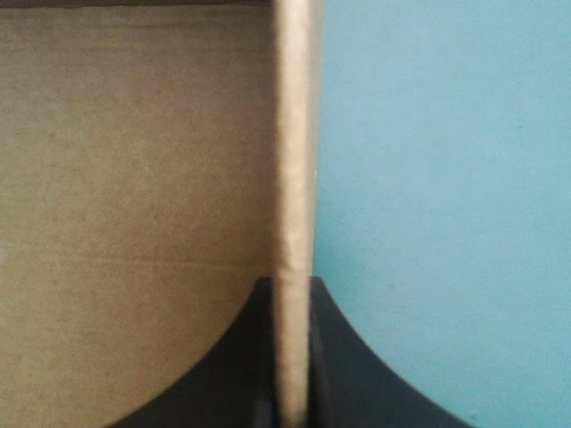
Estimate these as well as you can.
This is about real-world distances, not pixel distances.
the spot at pixel (x=368, y=28) distance from the spot at pixel (x=434, y=42): 3.8 cm
dist the spot at pixel (x=393, y=383) to the spot at pixel (x=431, y=351): 20.6 cm
the spot at pixel (x=391, y=206) depth from viewpoint: 25.7 cm
the spot at pixel (x=436, y=103) camera distance: 25.4 cm
est. distance the spot at pixel (x=333, y=382) to the spot at pixel (x=436, y=103): 21.5 cm
the spot at pixel (x=434, y=42) depth from viewpoint: 25.2 cm
closer to camera (the spot at pixel (x=393, y=383) vs the spot at pixel (x=368, y=28)): the spot at pixel (x=393, y=383)
